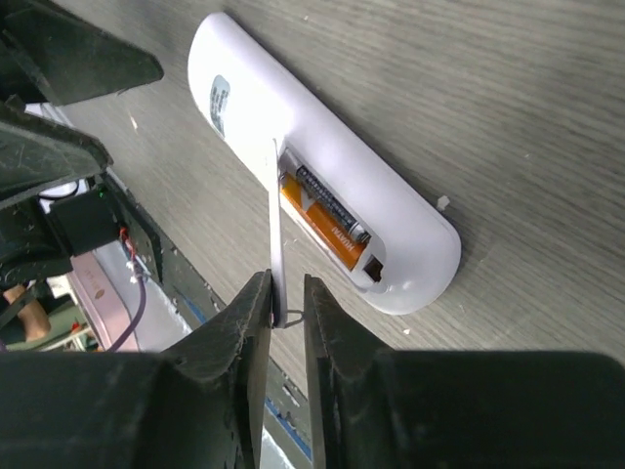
> How far is point (290, 354) from me, looking through this camera?
27.0 centimeters
> what is distance of point (311, 89) to the camera
15.8 centimeters
> Point (428, 25) or point (206, 178), farther from camera?
point (206, 178)
